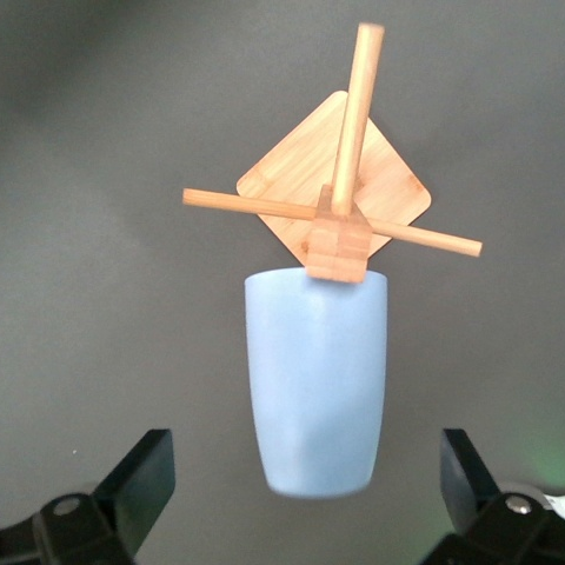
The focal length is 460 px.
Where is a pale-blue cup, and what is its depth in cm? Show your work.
Position in the image: (316, 332)
Endpoints: (251, 383), (384, 383)
Span in the image = 384 - 251 = 133 px
Real span ~ 6.7 cm
Distance from the camera = focal length * real span / span in the image = 460 * 6.7 / 133 = 23.2 cm
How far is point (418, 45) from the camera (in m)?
0.474
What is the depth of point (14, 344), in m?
0.559
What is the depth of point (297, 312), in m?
0.212
